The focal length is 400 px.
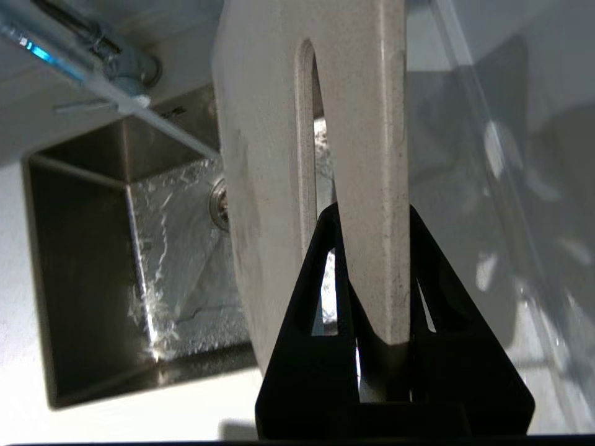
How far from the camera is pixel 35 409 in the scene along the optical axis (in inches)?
24.95

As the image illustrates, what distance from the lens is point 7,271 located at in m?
0.692

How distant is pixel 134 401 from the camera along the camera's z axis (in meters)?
0.557

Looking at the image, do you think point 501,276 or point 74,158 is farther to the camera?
point 74,158

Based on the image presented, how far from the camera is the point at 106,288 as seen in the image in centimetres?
79.9

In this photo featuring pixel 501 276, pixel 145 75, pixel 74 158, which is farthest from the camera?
pixel 74 158

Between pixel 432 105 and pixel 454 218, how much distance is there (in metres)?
0.143

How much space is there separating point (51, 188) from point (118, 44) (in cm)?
31.6

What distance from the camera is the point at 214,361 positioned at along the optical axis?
0.755 metres

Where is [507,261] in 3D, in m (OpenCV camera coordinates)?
(0.236, 0.043, 0.431)

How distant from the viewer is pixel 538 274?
1.372ft

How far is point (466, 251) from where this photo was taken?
448mm

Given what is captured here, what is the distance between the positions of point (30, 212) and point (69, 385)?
0.979 feet

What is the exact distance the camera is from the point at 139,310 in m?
0.850

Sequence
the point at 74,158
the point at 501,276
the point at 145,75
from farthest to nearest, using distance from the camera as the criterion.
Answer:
the point at 74,158
the point at 145,75
the point at 501,276

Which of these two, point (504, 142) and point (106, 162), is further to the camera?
point (106, 162)

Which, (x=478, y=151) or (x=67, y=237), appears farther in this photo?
(x=67, y=237)

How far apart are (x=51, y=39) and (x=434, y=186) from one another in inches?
16.34

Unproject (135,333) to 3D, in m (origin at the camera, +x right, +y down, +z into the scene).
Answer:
(-0.326, 0.223, 0.828)

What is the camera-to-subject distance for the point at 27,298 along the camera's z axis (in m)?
0.673

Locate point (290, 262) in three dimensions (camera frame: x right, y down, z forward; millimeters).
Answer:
(-3, 16, 158)

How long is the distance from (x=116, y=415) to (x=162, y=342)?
27.5 cm

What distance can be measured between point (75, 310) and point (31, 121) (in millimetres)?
339
